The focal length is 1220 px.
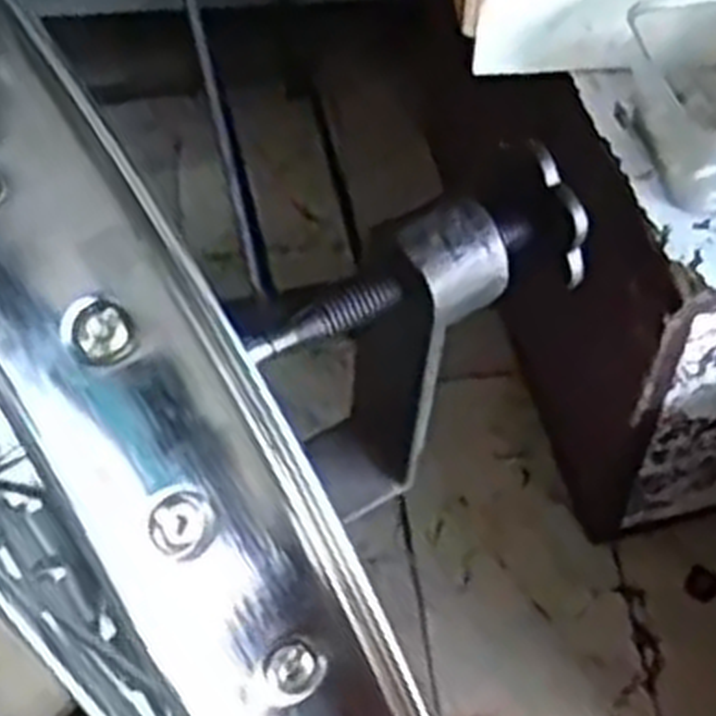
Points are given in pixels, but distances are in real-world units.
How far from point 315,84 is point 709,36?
19.82 inches

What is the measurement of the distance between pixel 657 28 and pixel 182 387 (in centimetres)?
54.6

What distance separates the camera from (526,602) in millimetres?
864

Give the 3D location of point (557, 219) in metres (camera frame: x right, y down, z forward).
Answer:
(0.074, -0.051, 0.443)

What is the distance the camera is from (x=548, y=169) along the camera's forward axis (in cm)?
44.1

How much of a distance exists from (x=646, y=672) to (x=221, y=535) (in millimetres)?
689

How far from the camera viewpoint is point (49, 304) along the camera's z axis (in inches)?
8.29

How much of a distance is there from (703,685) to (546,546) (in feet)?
0.48

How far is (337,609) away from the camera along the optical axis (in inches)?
8.61

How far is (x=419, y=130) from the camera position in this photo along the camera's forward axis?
111.3 cm

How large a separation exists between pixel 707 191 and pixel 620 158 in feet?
0.19

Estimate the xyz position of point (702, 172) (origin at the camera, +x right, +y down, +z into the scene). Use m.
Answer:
(0.196, -0.105, 0.678)

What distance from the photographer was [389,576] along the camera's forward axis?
87.4cm

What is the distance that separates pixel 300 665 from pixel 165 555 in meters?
0.03

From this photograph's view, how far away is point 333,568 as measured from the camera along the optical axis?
0.22m

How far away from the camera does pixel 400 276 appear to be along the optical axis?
434 millimetres

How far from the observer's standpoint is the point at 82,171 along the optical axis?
0.702 feet

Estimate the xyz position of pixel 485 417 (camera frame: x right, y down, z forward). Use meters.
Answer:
(0.103, 0.047, 0.966)
